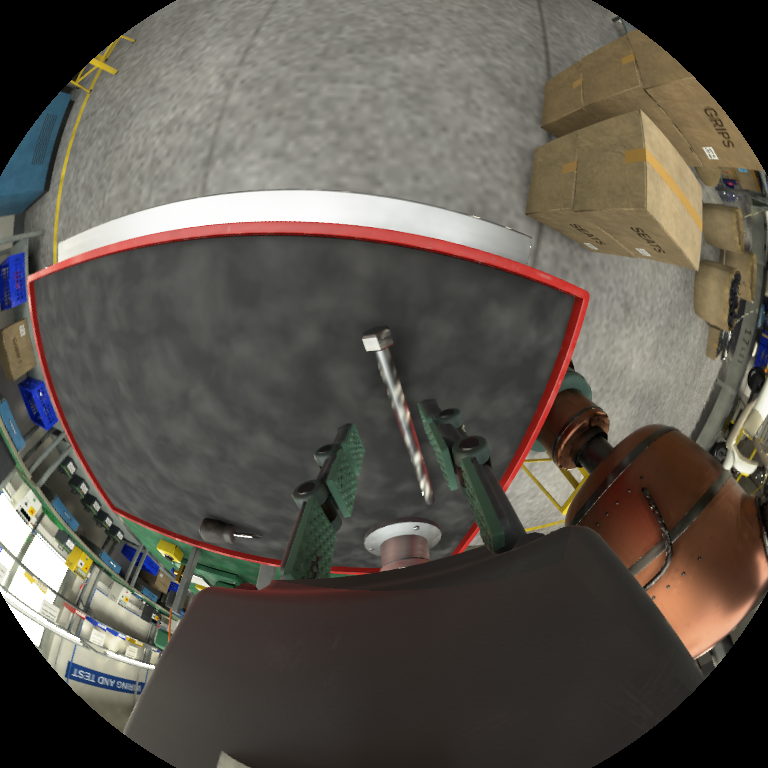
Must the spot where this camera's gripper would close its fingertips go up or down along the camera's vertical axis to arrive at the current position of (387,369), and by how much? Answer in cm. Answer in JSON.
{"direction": "up", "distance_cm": 4.6}

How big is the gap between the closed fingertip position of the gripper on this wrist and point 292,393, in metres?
0.09

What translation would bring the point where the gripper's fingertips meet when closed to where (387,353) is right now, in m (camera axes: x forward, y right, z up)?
(0.013, -0.002, 0.057)

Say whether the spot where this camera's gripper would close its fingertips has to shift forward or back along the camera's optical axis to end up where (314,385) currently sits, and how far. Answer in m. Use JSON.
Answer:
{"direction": "forward", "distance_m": 0.036}

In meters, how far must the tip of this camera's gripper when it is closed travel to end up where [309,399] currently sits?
0.08

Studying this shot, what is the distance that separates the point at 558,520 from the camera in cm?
224.4

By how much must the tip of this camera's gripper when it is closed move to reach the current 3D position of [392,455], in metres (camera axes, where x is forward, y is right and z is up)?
(0.075, 0.003, -0.031)

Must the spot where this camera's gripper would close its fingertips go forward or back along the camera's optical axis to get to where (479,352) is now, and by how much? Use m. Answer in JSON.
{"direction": "forward", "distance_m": 0.033}

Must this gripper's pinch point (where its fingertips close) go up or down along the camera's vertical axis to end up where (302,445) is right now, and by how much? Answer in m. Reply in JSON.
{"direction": "down", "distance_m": 0.020}

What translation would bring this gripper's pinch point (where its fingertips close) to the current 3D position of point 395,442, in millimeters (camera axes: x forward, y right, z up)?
(68, 6, -17)

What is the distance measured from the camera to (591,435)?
1.721 ft

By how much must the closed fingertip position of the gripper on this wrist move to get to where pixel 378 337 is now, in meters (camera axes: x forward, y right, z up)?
(0.002, -0.008, 0.066)

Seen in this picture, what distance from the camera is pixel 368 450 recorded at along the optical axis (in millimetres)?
236

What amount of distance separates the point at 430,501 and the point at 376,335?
19.2cm

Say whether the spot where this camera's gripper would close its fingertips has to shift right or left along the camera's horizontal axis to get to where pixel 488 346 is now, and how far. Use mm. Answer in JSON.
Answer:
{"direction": "right", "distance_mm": 79}

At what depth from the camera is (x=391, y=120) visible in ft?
2.35

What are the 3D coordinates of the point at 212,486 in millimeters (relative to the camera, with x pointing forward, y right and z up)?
(252, -205, -123)

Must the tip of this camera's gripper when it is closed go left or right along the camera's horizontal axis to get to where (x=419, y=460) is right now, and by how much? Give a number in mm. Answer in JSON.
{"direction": "right", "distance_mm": 28}
